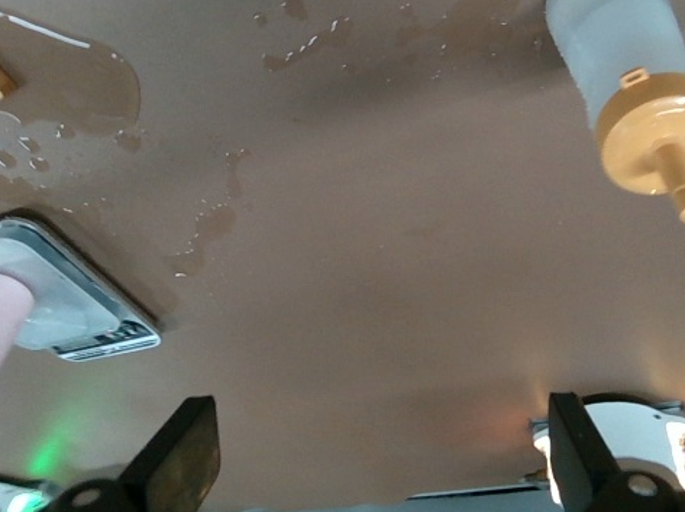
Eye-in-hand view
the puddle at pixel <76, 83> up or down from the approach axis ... up
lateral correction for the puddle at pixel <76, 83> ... left
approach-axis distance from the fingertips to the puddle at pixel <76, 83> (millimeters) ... 276
